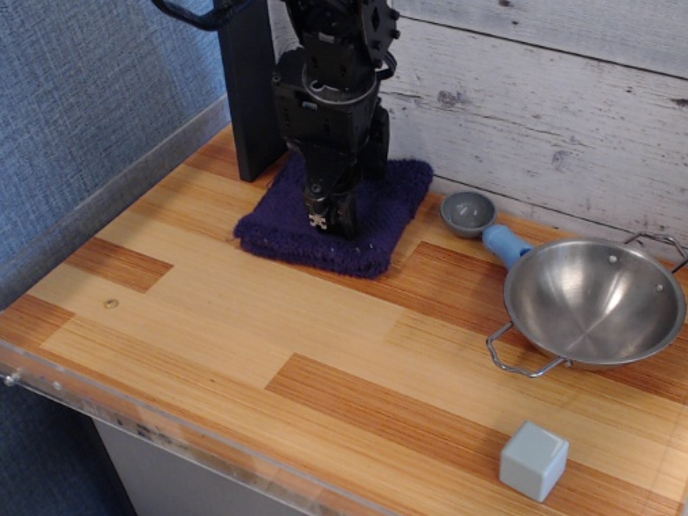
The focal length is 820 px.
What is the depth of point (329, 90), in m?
0.439
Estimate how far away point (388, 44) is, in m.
0.436
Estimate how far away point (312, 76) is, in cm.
44.0
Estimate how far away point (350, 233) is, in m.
0.493
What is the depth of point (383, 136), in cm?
51.3
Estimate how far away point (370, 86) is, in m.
0.441
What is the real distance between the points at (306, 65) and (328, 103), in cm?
3.2
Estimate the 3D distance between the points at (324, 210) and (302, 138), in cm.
4.5
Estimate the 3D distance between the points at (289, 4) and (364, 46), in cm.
4.3
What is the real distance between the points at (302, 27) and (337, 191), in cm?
9.2
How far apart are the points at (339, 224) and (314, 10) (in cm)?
11.9
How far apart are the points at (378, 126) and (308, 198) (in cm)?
7.4
